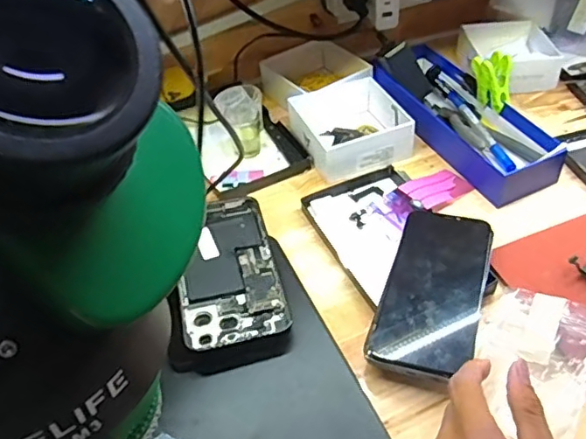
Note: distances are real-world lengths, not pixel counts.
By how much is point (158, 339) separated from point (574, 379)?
0.30m

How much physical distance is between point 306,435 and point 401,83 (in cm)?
40.3

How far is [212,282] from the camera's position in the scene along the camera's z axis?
454 mm

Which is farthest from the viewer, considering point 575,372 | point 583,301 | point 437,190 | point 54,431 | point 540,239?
point 437,190

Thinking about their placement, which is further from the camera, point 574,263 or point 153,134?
point 574,263

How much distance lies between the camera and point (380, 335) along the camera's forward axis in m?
0.42

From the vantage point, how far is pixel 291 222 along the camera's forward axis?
542 millimetres

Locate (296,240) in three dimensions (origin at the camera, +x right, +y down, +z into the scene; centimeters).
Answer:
(0.5, 2.0, 52.3)

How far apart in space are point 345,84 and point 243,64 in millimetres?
142

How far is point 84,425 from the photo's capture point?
20.1 centimetres

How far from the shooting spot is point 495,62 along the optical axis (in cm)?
59.6

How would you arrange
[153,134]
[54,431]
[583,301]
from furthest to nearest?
[583,301] > [54,431] > [153,134]

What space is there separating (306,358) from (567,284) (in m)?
0.23

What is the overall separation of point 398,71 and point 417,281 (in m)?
0.28

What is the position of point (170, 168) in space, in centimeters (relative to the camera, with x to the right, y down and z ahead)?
(-3.2, -1.4, 16.0)

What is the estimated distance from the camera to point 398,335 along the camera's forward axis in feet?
1.36

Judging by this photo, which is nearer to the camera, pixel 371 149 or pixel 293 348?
pixel 293 348

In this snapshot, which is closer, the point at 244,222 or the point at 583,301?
the point at 583,301

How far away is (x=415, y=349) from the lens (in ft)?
1.33

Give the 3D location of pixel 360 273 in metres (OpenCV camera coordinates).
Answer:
(0.060, 0.047, 0.495)

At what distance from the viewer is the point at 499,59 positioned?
59.2cm

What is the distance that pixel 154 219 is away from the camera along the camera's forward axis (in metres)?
0.16

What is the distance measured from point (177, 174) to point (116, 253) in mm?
27
